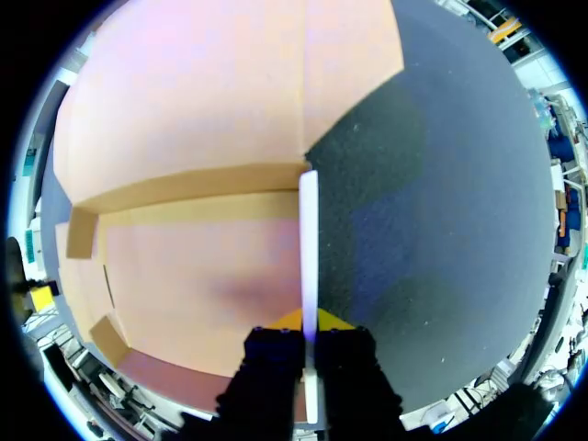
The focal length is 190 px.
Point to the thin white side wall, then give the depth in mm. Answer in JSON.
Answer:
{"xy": [309, 230], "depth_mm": 68}

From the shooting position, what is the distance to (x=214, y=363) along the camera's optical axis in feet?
0.355

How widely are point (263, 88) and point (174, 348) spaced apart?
0.198 meters

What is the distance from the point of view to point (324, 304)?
4.36 inches

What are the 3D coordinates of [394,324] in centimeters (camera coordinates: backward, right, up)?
(-11.3, 6.0, -6.1)

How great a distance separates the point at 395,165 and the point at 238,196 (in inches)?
3.70

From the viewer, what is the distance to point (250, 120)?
0.307 feet

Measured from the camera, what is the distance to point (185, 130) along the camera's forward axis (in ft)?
0.296

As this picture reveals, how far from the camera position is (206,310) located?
0.104m

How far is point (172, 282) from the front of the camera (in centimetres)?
10.1

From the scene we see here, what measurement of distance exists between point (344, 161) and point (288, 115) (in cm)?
4.3

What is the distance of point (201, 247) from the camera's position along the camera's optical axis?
4.06 inches

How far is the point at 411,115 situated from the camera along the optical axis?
99 mm

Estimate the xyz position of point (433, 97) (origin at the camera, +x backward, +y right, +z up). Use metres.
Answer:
(-0.097, 0.099, 0.109)

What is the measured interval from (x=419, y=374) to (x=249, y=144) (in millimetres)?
228
